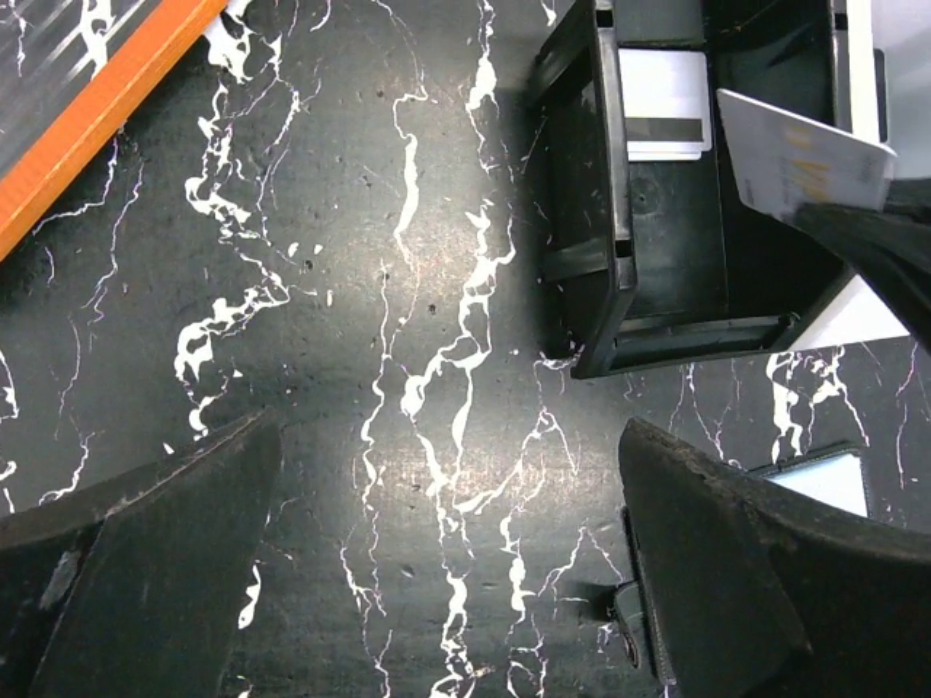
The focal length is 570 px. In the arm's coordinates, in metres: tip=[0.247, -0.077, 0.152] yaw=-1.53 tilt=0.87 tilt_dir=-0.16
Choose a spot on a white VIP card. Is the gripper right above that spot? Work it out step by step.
White VIP card: pixel (793, 160)
Going straight down, the gripper lands at: (389, 384)
Error right in the image: about 0.120 m
Error up in the image: about 0.082 m
Image right, in the arm's axes = (cos(yaw), sin(yaw)) = (cos(-1.53), sin(-1.53)) = (0.041, -0.999)
Image up, in the arm's axes = (-sin(yaw), cos(yaw)) = (0.999, 0.041)
Move = error right * image right + error up * image up = 0.120 * (0.041, -0.999) + 0.082 * (0.999, 0.041) = (0.087, -0.117) m
Goal = tip + move = (0.247, -0.077) + (0.087, -0.117) = (0.334, -0.194) m
Distance to move = sqrt(0.087^2 + (-0.117)^2) = 0.146 m
Lined up (within 0.02 m)? 0.146 >= 0.02, so no
